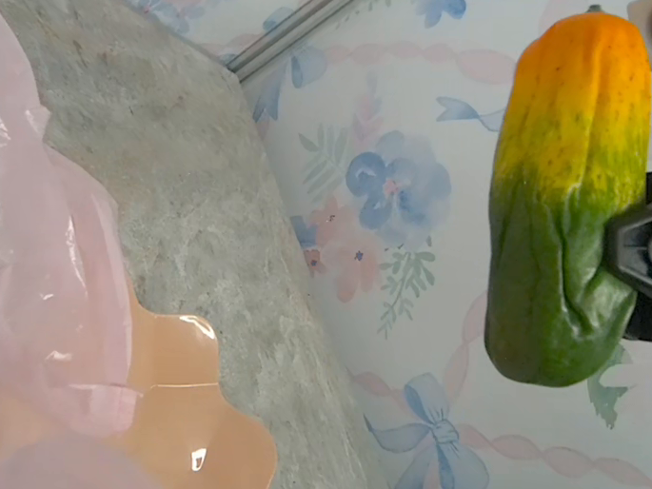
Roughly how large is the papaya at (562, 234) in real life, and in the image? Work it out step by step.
True size ≈ 12.4 cm
Endpoints: (548, 385), (584, 13)
Apparent size = sqrt((584 - 548)^2 + (385 - 13)^2) = 374 px
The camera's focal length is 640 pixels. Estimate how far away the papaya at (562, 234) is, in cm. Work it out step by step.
Depth = focal length * true size / apparent size = 640 * 12.4 / 374 = 21.2 cm
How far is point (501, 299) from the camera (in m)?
0.231
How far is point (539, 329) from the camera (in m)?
0.220
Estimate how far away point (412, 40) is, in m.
0.899
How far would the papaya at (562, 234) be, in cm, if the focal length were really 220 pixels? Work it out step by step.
Depth = focal length * true size / apparent size = 220 * 12.4 / 374 = 7.3 cm
